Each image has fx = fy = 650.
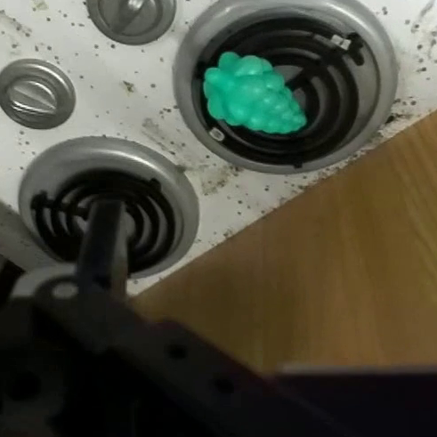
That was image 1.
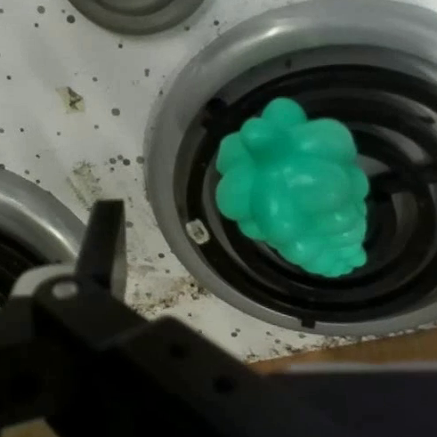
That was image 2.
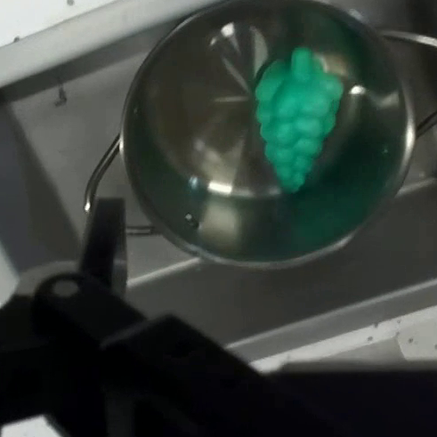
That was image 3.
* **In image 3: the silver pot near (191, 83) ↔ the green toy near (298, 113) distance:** 51 mm.
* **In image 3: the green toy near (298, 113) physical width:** 36 mm.
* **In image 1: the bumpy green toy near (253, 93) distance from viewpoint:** 343 mm.
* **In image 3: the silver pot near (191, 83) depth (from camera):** 300 mm.
